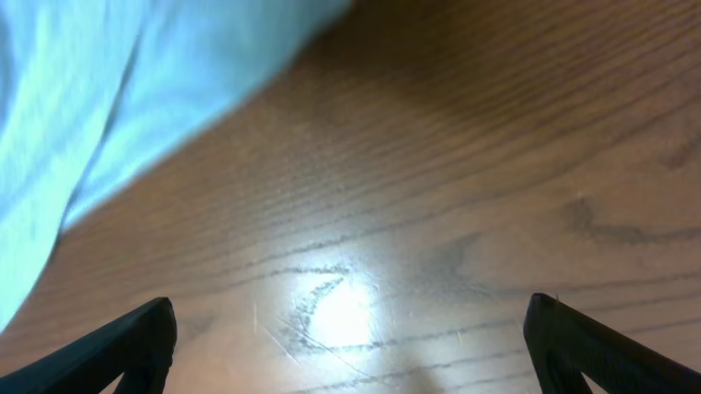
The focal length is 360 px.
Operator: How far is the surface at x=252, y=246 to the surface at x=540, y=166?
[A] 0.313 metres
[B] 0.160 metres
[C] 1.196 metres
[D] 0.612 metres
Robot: [B] 0.160 metres
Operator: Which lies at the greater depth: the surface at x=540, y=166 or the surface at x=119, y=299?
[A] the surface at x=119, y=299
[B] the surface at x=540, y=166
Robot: [A] the surface at x=119, y=299
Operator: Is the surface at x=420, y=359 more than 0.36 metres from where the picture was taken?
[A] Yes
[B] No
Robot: [B] No
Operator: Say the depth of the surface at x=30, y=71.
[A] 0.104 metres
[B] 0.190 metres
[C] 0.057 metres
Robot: [B] 0.190 metres
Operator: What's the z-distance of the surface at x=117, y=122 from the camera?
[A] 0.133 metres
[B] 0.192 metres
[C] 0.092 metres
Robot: [B] 0.192 metres
